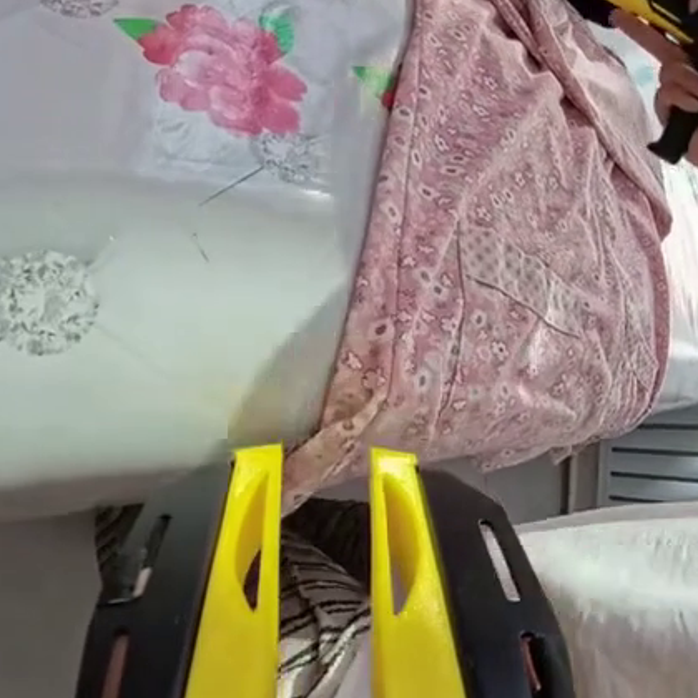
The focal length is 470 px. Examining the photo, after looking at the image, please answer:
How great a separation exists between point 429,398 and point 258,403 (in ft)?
0.35

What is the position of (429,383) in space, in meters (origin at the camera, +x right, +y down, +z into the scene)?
(0.047, 0.019, 0.275)

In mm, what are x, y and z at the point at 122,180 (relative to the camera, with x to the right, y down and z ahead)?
(-94, -75, 184)

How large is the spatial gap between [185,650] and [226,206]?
193 millimetres

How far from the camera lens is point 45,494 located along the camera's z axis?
0.545ft

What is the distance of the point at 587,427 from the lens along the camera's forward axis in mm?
485

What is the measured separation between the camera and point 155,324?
0.610 feet

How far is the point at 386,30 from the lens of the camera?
323 millimetres

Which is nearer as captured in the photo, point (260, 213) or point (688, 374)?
point (260, 213)

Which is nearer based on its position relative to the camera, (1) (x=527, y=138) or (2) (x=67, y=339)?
(2) (x=67, y=339)

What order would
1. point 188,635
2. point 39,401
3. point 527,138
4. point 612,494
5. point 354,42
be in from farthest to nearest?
point 612,494 → point 527,138 → point 354,42 → point 39,401 → point 188,635

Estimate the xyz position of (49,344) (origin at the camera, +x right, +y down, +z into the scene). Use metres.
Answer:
(-0.113, -0.006, 0.158)

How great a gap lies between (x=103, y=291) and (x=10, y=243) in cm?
4.2

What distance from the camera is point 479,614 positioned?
0.233 feet

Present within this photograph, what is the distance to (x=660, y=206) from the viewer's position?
663 millimetres

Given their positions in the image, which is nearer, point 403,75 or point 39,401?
point 39,401

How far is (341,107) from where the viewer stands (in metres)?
0.28

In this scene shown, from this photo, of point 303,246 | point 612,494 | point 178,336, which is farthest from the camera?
point 612,494

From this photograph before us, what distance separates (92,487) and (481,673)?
0.18m

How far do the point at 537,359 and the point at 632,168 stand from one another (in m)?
0.46

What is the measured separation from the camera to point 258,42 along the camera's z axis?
0.812ft

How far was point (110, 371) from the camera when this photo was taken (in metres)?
0.17

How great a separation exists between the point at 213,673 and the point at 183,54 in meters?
0.27
